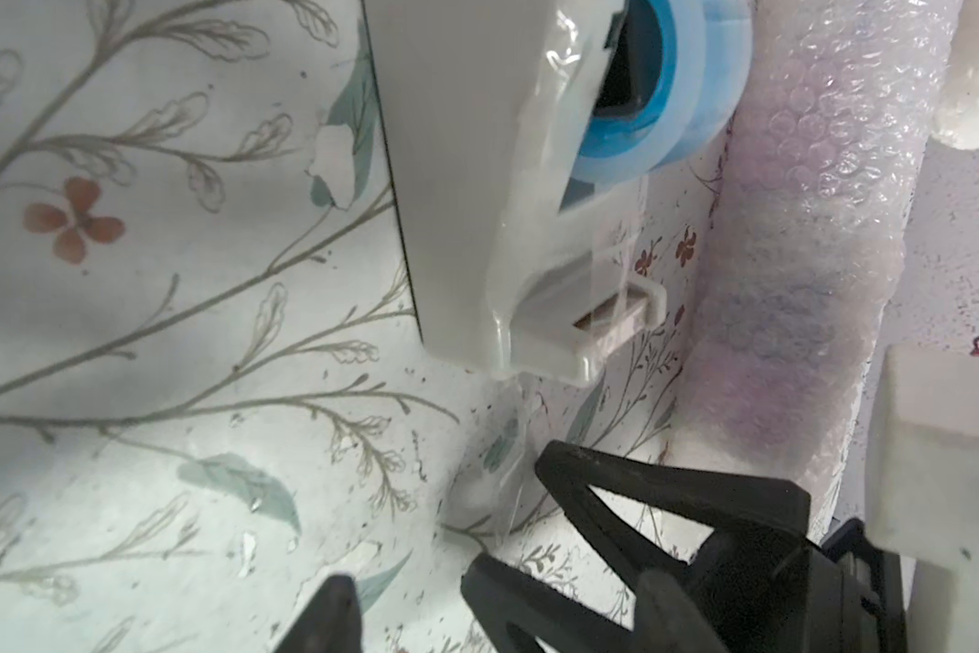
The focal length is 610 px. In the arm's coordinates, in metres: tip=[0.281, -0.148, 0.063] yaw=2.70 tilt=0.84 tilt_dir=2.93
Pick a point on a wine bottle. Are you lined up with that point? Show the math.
Wine bottle: pixel (779, 331)
Spot straight below the gripper: (325, 462)
Gap right in the image ≈ 0.180 m
Gap up in the image ≈ -0.021 m (as if seen from straight overhead; perspective puts the point's pixel above the landing spot)
Image right, in the arm's axes = (cos(yaw), sin(yaw)) = (cos(2.70), sin(2.70)) = (-0.904, 0.427)
Image up, in the arm's axes = (-sin(yaw), cos(yaw)) = (-0.427, -0.904)
Move = gap right * image right + gap up * image up = 0.180 * (-0.904, 0.427) + (-0.021) * (-0.427, -0.904) = (-0.154, 0.096) m
Target = tip + move = (0.281, -0.148) + (-0.154, 0.096) = (0.127, -0.052) m
Length of the move = sqrt((-0.154)^2 + 0.096^2) = 0.181 m
Lined up (within 0.02 m)? 0.181 >= 0.02, so no
